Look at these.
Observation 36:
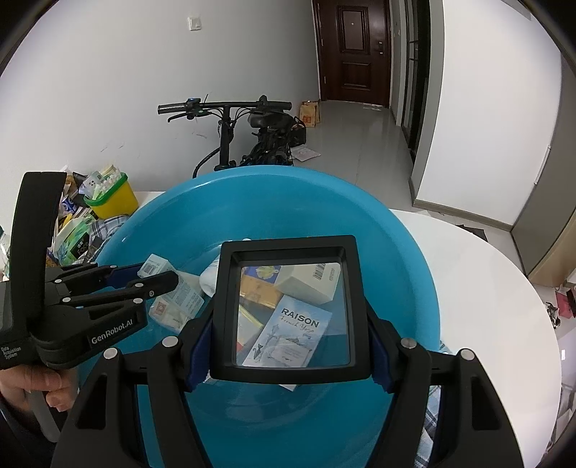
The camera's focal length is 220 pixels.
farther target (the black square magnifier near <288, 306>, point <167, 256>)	point <167, 256>
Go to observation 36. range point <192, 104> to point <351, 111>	299.7 cm
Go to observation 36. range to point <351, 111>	284.5 cm
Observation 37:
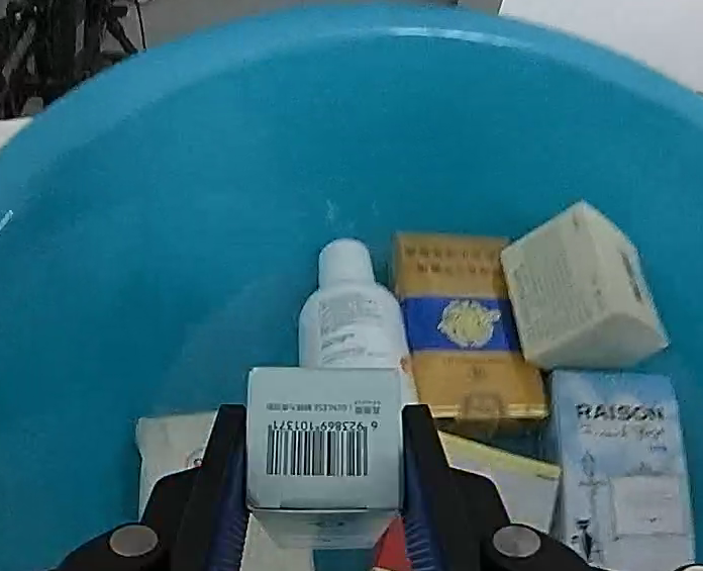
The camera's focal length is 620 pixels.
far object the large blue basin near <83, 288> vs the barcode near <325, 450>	the large blue basin
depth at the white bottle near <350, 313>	21.5 cm
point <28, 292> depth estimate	16.5 cm
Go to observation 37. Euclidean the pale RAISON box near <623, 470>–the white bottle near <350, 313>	11.8 cm
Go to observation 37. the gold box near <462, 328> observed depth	23.9 cm
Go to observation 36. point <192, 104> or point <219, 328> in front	point <219, 328>
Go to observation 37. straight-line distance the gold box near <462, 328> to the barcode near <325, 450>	14.2 cm
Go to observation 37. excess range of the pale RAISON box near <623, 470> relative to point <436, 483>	11.3 cm
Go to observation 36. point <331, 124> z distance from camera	248.4 cm
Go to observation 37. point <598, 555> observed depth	18.9 cm
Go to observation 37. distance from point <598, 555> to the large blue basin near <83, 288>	19.5 cm
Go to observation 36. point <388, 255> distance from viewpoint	18.0 cm
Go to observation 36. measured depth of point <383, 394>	11.2 cm
